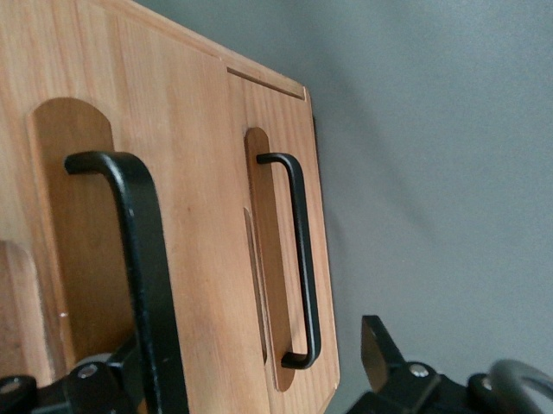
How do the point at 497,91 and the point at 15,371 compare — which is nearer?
the point at 15,371

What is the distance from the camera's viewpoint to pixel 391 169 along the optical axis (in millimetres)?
332

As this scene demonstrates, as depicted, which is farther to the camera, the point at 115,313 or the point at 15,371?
the point at 115,313

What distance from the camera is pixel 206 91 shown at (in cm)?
19.6

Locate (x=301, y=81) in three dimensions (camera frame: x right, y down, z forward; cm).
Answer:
(2.4, -13.8, 36.4)

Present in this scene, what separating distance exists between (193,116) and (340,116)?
0.676ft

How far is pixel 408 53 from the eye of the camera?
31.2cm

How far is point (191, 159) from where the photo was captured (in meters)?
0.177

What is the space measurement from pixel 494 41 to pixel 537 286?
215mm

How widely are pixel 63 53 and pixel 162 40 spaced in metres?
0.056

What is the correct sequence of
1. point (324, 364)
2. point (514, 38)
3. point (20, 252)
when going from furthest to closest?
point (324, 364) > point (514, 38) > point (20, 252)

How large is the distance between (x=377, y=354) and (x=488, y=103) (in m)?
0.271

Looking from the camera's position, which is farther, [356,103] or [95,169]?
[356,103]

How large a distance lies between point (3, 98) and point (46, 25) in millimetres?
34

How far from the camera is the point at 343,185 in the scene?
357 mm

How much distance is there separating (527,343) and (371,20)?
1.099ft

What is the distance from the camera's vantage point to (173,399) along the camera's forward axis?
0.361 ft

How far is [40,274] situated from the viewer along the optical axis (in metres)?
0.110

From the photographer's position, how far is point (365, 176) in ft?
1.135

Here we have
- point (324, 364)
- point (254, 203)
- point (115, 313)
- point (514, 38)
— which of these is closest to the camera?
point (115, 313)

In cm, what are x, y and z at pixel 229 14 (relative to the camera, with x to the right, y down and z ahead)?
(-6.1, -23.3, 39.8)

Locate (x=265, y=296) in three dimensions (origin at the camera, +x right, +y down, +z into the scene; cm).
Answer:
(-1.0, 6.1, 23.0)

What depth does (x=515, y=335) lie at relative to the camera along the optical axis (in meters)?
0.300
